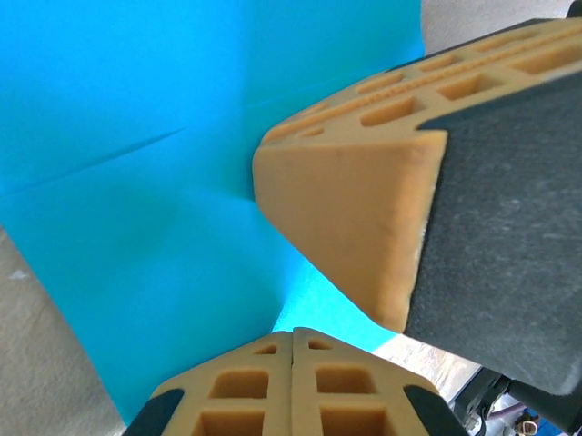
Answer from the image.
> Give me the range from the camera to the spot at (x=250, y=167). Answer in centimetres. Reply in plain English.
Relative to the camera, the spot at (x=250, y=167) sits at a depth of 7.7 centimetres.
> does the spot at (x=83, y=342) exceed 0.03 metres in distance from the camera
Yes.
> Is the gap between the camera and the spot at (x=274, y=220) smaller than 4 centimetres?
No.
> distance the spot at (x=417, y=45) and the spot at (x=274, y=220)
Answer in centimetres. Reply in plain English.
The Euclidean distance from the spot at (x=417, y=45) to the spot at (x=274, y=220) measures 6.4 centimetres.
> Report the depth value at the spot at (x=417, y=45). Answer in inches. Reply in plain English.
The spot at (x=417, y=45) appears at a camera distance of 3.8 inches.
